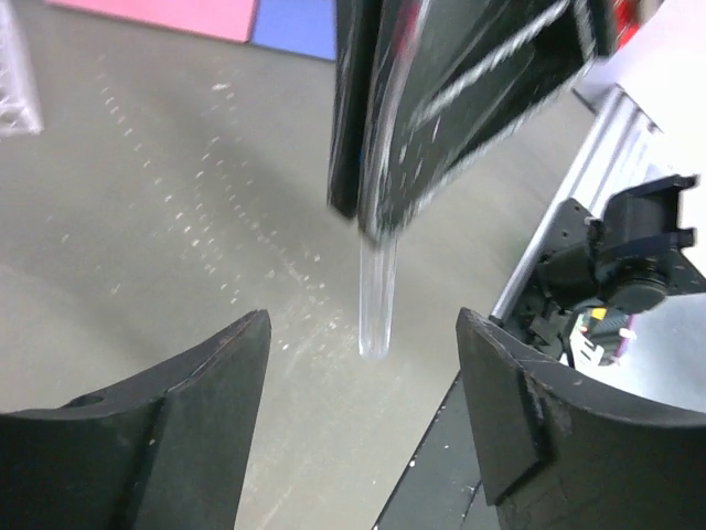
The spot at [552, 476] appears at a camera distance of 2.9 inches.
Looking through the camera, the spot at [149, 348] is about 11.4 inches away.
A straight line from the spot at [463, 489] to the spot at [149, 348] would be 10.4 inches long.
